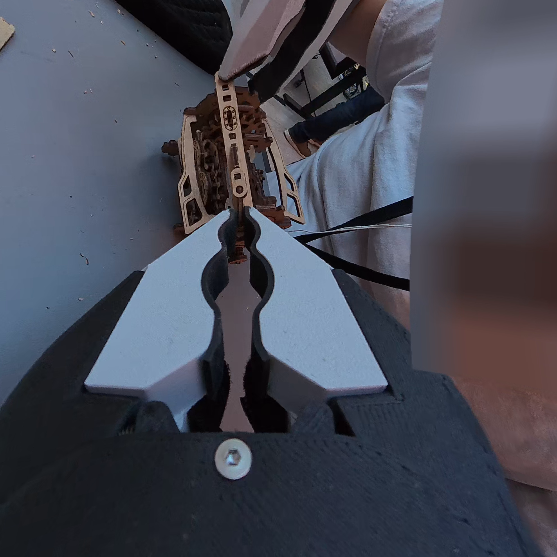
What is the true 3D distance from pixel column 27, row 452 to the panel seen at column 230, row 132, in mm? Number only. 148
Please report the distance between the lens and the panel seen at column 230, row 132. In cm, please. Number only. 15.4
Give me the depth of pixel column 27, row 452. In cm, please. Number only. 5.4
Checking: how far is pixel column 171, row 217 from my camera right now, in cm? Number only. 19.7
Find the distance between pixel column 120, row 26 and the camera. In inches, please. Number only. 7.9
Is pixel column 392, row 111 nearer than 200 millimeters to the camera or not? no
